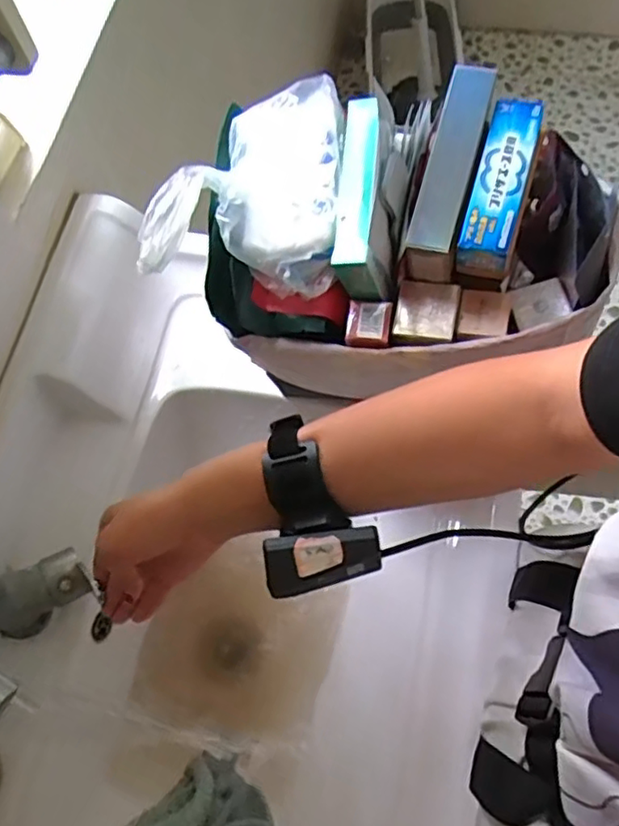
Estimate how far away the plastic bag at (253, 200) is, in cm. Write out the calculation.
Edge pixels: (309, 77), (308, 298)
Real size ~ 14.7 cm
Apparent size = sqrt((309 - 308)**2 + (298 - 77)**2) = 221 px
Focal length ~ 640 px
Depth = focal length * real size / apparent size = 640 * 14.7 / 221 = 42.6 cm
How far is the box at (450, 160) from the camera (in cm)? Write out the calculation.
Edge pixels: (472, 66), (423, 281)
Real size ~ 14.5 cm
Apparent size = sqrt((472 - 423)**2 + (281 - 66)**2) = 221 px
Depth = focal length * real size / apparent size = 640 * 14.5 / 221 = 42.0 cm
